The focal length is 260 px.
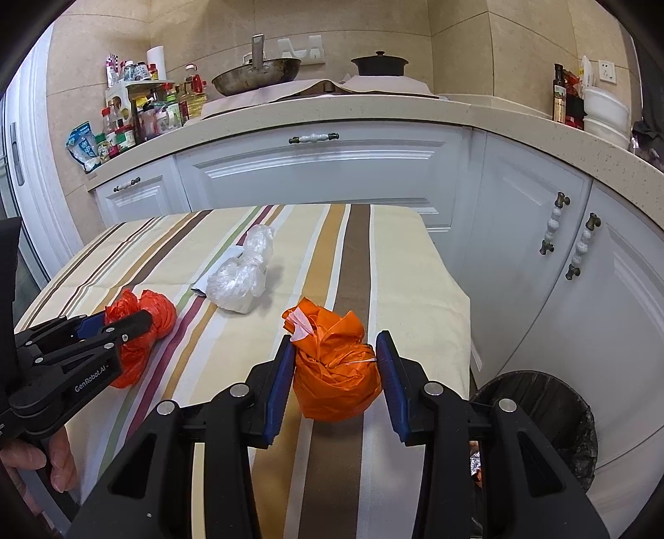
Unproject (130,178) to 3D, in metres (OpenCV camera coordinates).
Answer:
(-0.618, -0.303, 0.536)

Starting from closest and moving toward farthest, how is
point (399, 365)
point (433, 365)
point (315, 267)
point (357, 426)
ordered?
point (399, 365) < point (357, 426) < point (433, 365) < point (315, 267)

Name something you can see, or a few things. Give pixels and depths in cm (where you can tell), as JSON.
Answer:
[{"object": "dark bin", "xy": [540, 419]}, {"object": "orange plastic bag", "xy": [336, 373], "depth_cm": 9.6}]

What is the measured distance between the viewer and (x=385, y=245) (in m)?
0.282

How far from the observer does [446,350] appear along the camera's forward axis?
167 mm

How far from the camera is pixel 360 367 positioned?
9.9 cm

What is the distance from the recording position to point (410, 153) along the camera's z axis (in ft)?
1.874

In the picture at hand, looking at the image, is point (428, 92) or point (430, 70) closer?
point (428, 92)

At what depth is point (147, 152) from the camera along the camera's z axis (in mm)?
495

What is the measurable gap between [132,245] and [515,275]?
2.536 feet

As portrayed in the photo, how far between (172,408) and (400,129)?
2.141 ft

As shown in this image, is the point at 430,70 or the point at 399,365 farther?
the point at 430,70

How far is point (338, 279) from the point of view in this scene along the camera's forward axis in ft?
0.786

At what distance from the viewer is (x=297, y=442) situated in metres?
0.125

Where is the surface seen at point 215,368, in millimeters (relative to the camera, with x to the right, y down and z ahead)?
(-90, 67, 167)

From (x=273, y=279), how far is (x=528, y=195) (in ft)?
1.587

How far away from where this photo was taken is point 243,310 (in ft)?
0.676

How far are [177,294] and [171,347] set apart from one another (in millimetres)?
76
